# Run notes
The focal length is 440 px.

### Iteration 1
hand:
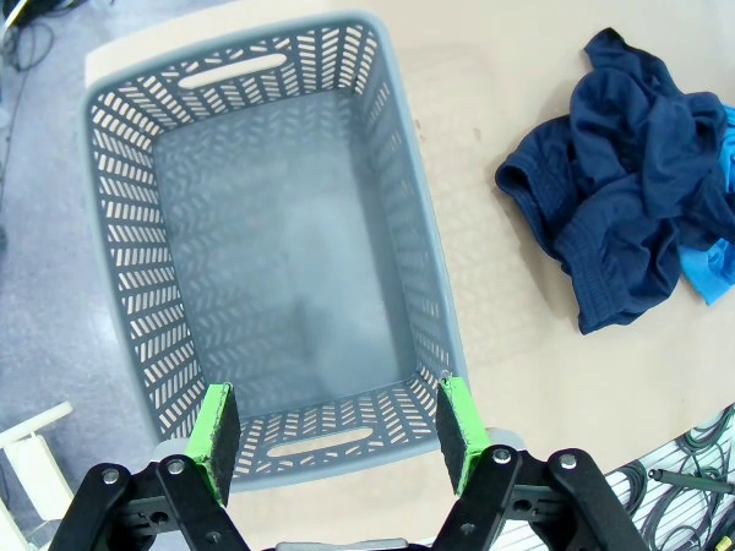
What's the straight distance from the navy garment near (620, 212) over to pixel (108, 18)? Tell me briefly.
Roughly 62.5 inches in a straight line.
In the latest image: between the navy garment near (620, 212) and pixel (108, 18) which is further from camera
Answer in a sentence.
Pixel (108, 18) is further.
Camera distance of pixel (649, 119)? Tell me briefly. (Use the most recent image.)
Depth: 12.3 inches.

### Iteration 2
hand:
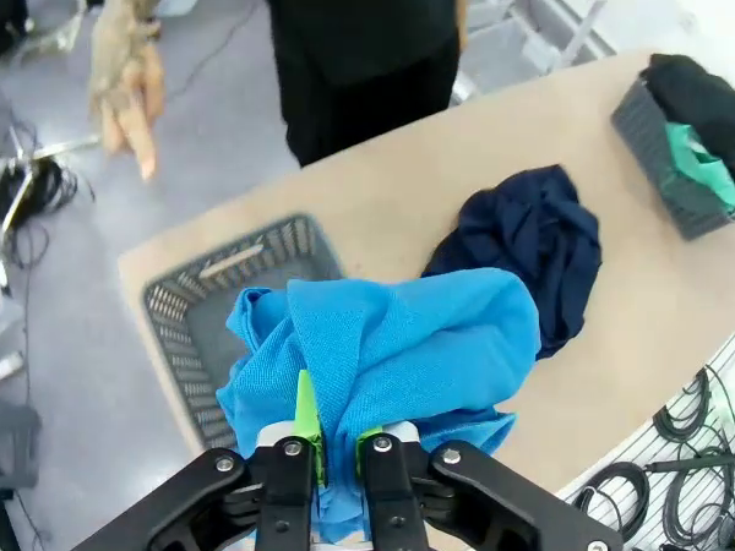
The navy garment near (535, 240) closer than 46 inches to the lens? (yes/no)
yes
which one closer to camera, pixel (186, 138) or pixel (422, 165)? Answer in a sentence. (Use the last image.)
Pixel (422, 165) is closer.
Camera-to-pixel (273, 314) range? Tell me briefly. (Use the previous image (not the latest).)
Close to 15.4 inches.
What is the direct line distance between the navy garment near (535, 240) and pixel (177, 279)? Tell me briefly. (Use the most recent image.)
approx 17.3 inches
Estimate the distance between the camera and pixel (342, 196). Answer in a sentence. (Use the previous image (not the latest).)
The depth is 15.3 inches.
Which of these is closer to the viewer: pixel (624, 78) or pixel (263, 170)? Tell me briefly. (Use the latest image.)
pixel (624, 78)
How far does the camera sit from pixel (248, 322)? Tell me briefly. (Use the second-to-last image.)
Approximately 15.3 inches.
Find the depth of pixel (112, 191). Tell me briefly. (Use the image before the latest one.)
11.1 inches or so.
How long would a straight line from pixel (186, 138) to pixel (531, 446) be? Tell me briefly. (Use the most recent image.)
Roughly 62.5 inches in a straight line.
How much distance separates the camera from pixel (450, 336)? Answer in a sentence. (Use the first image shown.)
I'd estimate 11.1 inches.
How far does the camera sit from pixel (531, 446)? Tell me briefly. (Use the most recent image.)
Roughly 21.9 inches from the viewpoint.
